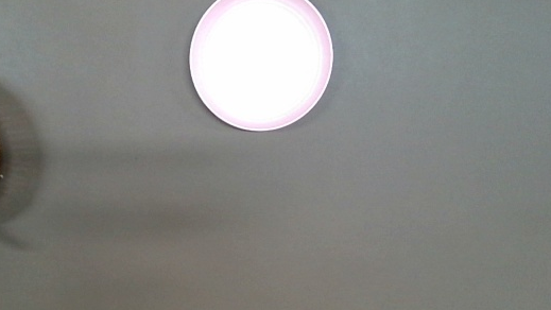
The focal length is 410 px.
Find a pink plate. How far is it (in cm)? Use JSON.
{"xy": [261, 51], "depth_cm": 57.6}
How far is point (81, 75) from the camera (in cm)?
60.7
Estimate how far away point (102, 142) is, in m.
0.626
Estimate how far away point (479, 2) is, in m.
0.557
